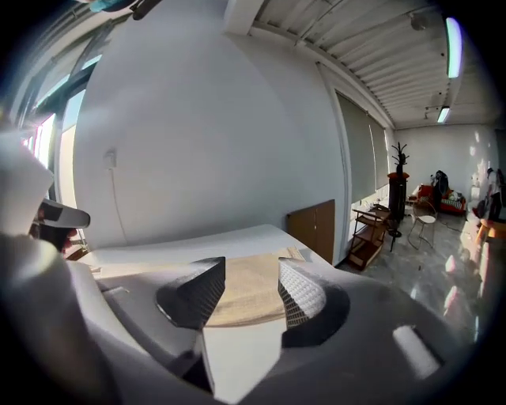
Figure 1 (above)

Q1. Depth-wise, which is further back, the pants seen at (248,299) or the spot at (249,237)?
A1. spot at (249,237)

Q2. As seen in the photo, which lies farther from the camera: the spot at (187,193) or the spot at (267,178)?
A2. spot at (267,178)

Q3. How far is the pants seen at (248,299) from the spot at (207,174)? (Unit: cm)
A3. 60.7

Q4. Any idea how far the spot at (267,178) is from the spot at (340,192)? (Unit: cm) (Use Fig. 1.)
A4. 90.8

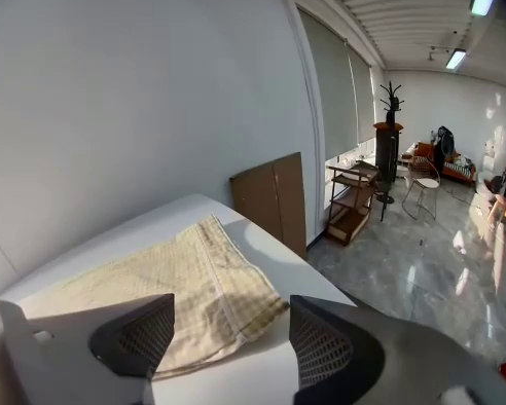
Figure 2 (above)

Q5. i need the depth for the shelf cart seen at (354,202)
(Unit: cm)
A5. 137.8

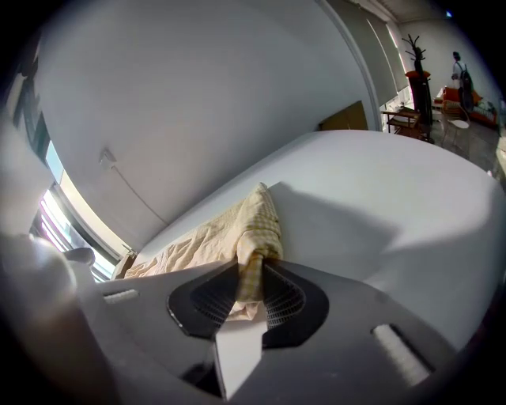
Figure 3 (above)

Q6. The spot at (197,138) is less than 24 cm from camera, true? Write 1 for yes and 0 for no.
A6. 0

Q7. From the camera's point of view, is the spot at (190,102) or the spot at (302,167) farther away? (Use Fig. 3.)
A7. spot at (190,102)

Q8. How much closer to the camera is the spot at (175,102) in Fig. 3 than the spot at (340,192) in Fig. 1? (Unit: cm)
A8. 69.5

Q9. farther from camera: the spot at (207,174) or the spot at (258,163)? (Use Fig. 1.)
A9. spot at (258,163)

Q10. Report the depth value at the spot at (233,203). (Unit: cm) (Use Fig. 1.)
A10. 70.5

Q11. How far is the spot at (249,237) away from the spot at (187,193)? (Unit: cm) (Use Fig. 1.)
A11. 41.1

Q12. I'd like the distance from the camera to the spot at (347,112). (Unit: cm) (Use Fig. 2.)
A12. 196.6

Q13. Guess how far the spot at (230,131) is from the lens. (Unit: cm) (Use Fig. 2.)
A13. 69.8

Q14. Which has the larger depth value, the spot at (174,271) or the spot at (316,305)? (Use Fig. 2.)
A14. spot at (174,271)

